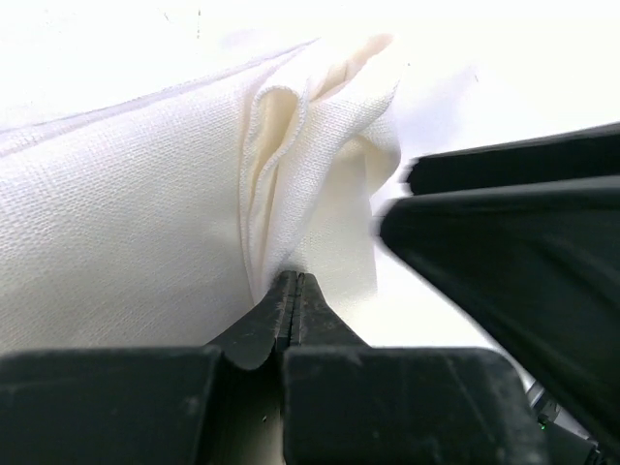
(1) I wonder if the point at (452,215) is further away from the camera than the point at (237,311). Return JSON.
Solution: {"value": false}
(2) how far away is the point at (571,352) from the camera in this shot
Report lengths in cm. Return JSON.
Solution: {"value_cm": 7.9}
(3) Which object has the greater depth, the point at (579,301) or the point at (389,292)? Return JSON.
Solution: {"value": "point at (389,292)"}
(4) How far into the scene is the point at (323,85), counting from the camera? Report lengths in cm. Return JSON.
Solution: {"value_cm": 12.2}
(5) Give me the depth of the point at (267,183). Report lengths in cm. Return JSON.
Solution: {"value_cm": 12.3}
